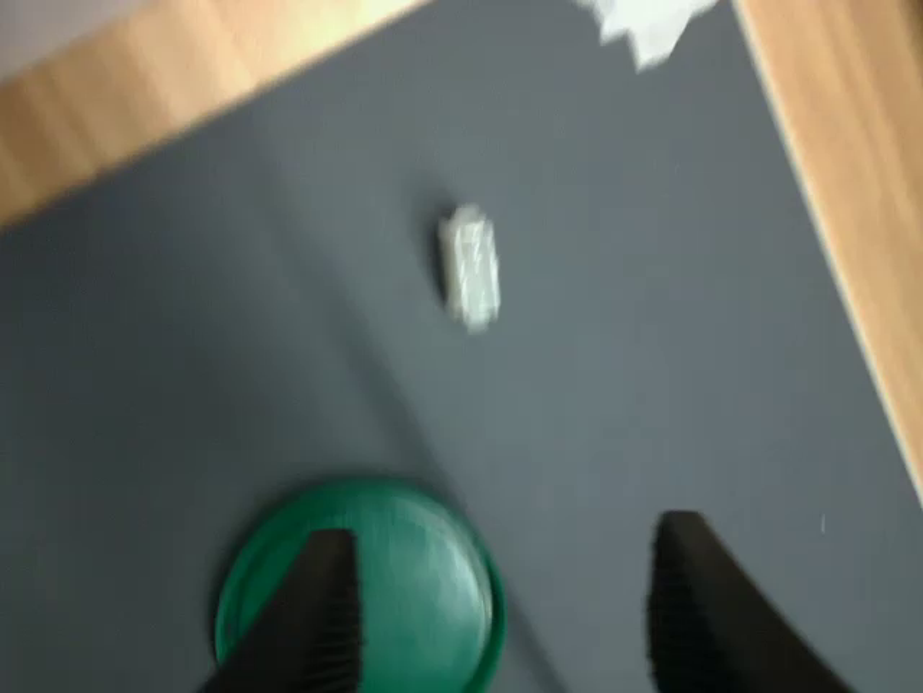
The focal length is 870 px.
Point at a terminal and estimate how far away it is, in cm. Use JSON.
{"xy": [472, 269], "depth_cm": 25.2}
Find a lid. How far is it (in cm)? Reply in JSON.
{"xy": [417, 579], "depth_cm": 26.9}
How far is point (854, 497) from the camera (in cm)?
30.7
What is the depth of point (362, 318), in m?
0.256
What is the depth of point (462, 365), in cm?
26.6
